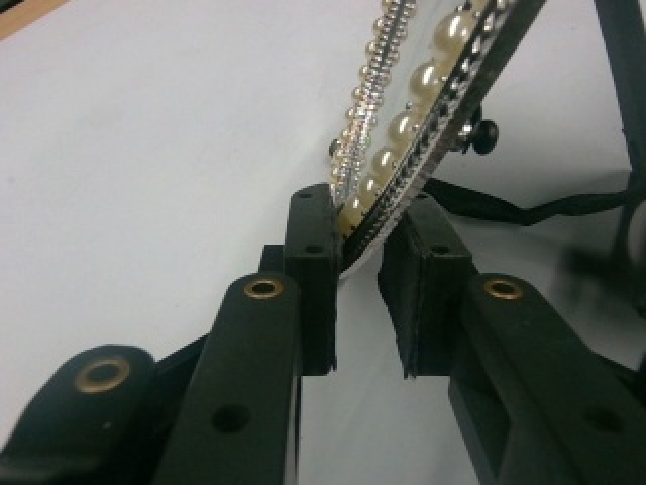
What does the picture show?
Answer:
A black robotic gripper has its jaws around the end of a band decorated with pearl-like beads, above a pale surface.
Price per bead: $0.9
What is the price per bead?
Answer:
The price per bead is $0.9.
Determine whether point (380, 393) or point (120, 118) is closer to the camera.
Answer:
point (380, 393)
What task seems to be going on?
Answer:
Grasping a beaded item
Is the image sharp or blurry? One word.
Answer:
Blurry
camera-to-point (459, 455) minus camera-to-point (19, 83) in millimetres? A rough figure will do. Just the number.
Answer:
-153
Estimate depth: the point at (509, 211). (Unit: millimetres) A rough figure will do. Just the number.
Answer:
163
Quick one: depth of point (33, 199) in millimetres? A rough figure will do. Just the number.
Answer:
202
